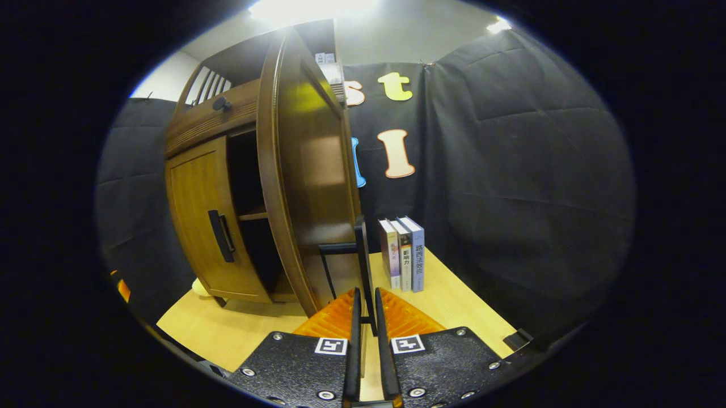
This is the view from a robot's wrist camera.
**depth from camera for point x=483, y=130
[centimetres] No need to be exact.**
approx. 61 centimetres

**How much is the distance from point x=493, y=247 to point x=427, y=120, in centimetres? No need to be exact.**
approx. 80 centimetres

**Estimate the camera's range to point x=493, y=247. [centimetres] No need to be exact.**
approx. 64 centimetres

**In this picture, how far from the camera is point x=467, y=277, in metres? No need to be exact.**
approx. 0.77 metres

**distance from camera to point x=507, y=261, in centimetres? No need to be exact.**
approx. 57 centimetres

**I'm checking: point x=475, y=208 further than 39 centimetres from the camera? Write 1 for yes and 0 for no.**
1

